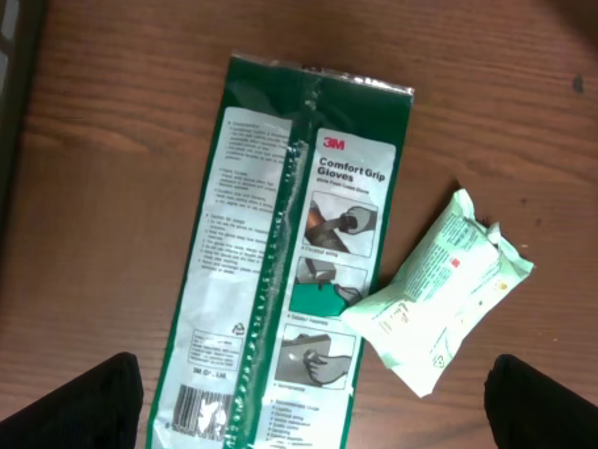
how wide the barcode at (200, 411) is?
=> ~0.034 meters
Camera distance of the green glove pack at (253, 403)?
=> ~0.282 meters
Work out how far the wipes pack at (463, 267) is from the camera's viewpoint.
=> ~0.286 meters
